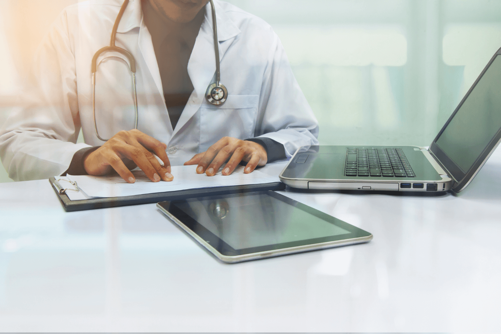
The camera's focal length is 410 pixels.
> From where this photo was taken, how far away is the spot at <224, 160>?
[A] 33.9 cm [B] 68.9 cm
B
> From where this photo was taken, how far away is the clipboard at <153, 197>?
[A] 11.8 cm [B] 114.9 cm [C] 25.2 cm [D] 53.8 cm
D
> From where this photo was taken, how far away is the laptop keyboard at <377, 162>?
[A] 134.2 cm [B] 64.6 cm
B
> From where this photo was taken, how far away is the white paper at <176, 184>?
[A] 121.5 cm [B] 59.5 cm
B
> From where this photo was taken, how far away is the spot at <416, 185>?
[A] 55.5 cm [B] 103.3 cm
A
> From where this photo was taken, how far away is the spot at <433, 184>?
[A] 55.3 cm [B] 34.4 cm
A
